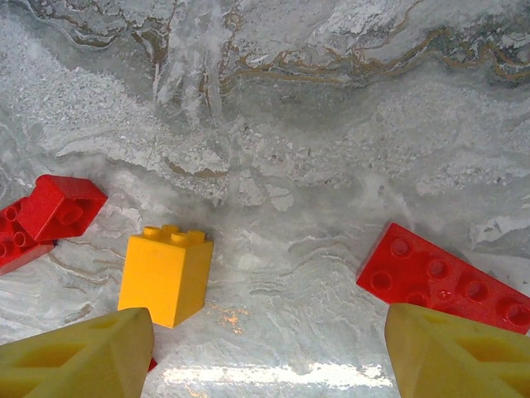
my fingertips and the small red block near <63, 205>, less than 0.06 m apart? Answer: Nope.
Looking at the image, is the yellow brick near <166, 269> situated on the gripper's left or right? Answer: left
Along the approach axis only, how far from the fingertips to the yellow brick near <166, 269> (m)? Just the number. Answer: 0.054
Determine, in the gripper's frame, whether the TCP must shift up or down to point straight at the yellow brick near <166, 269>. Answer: down
